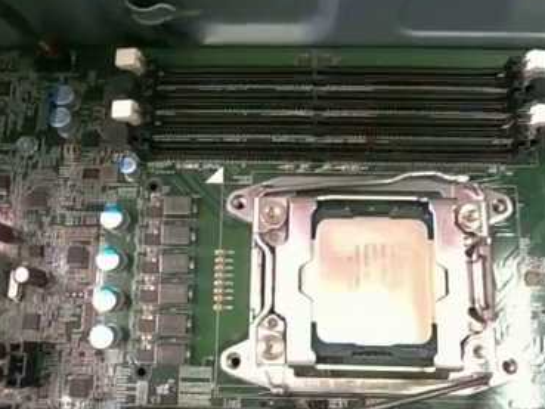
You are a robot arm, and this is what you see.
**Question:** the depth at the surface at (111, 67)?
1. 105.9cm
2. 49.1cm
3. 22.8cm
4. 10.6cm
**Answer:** 3

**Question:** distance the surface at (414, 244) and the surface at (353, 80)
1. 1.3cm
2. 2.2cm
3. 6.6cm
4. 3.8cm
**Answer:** 3

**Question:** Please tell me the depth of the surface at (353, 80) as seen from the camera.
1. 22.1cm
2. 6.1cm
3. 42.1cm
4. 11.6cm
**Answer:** 1

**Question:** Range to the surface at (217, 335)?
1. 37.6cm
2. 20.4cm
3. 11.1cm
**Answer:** 2

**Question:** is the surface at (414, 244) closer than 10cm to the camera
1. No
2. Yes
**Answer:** 1

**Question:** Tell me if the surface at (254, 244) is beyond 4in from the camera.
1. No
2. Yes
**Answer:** 2

